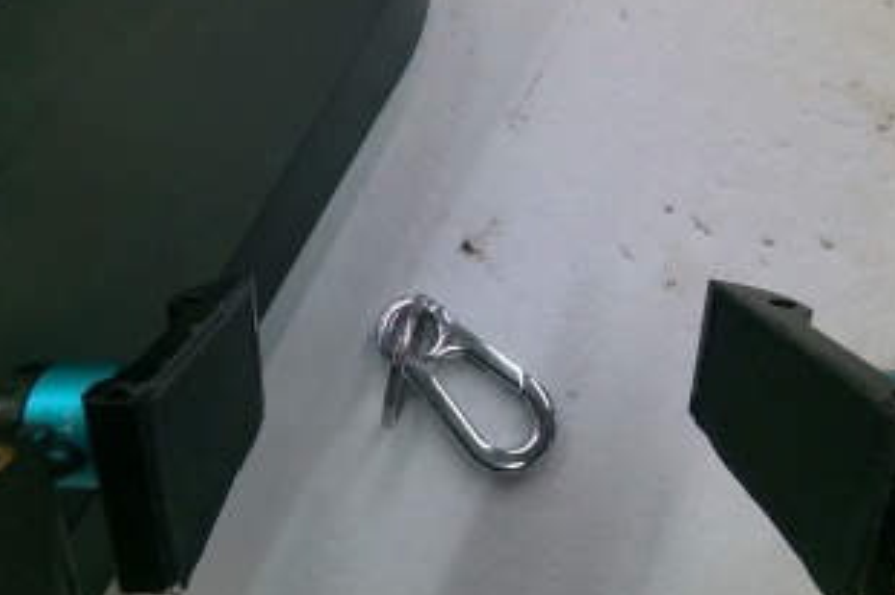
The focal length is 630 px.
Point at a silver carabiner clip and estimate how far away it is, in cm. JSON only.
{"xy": [414, 350], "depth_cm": 14.9}
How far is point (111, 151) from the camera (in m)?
0.18
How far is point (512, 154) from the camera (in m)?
0.17
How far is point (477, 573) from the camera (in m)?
0.14
